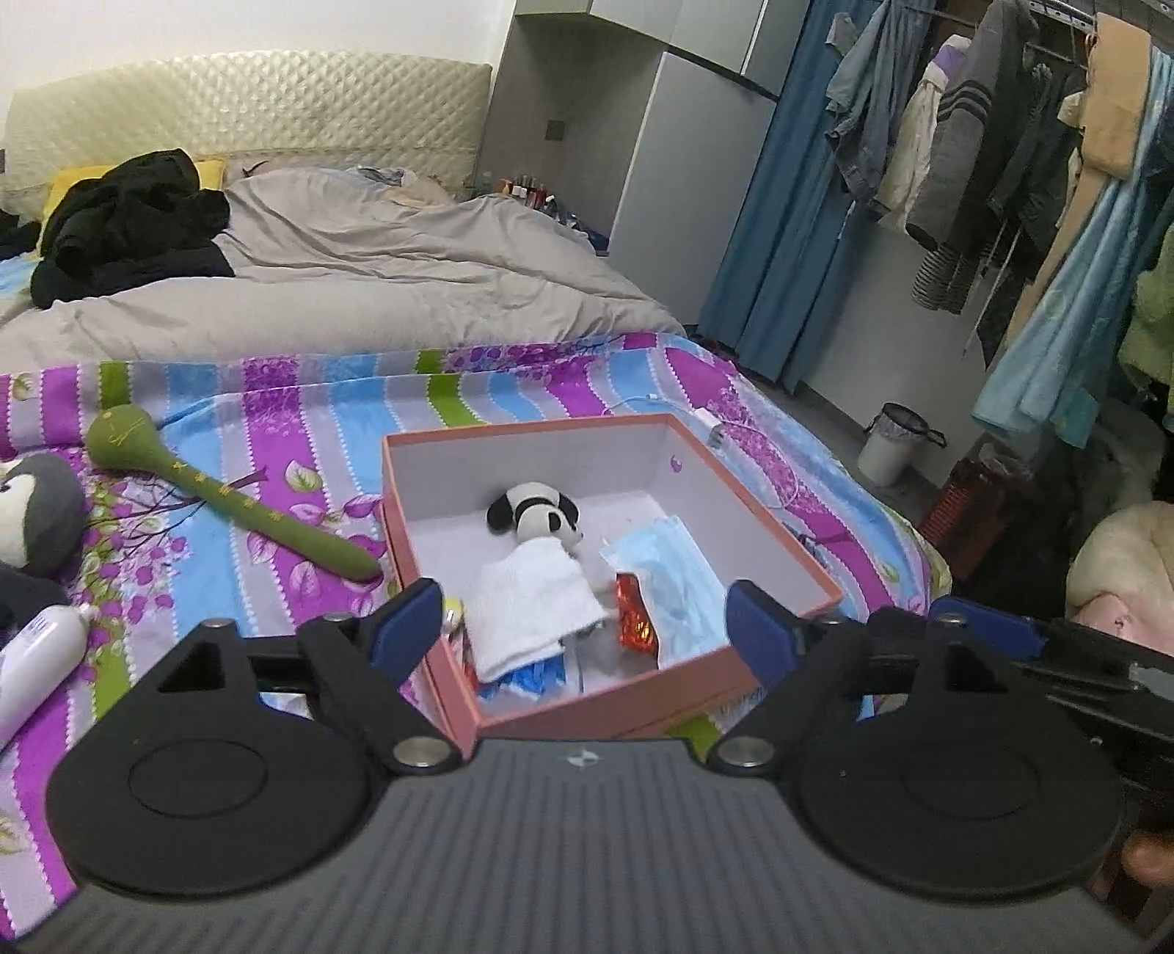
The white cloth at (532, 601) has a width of 0.113 metres.
